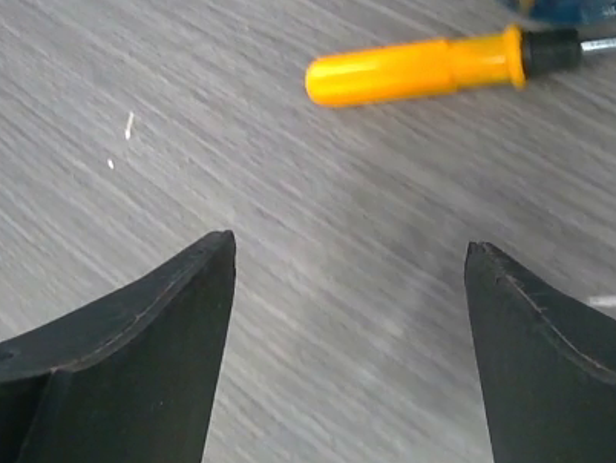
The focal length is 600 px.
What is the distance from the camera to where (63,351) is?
82mm

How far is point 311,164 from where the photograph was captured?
0.701 ft

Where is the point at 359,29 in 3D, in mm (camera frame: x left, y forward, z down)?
(-18, 206, -71)

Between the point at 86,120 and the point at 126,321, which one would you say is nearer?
the point at 126,321

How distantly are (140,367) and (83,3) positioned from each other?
0.711 ft

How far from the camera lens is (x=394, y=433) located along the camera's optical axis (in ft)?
0.660

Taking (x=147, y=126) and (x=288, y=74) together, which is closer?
(x=288, y=74)

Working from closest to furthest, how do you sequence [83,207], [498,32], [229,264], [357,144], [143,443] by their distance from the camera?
[143,443]
[229,264]
[498,32]
[357,144]
[83,207]

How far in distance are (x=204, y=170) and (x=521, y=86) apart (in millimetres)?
121

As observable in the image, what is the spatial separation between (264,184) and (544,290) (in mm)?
134

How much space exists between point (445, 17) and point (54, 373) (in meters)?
0.169

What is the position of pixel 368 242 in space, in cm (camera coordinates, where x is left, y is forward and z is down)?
(-2.1, 20.5, 0.4)

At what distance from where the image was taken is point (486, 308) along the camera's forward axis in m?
0.122

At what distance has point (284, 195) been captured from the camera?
21.8 cm

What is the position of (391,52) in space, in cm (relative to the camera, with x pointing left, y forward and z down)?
(-2.7, 19.0, -5.8)

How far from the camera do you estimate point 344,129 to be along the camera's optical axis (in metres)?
0.209

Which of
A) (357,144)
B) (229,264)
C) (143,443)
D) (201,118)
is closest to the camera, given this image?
(143,443)

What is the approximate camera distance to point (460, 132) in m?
0.192

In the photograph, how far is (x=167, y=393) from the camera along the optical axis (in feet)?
0.340

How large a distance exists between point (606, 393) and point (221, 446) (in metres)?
0.186

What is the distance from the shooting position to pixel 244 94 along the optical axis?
0.739 ft

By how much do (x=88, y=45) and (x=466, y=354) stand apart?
0.198 m

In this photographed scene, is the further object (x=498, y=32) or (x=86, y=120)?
(x=86, y=120)
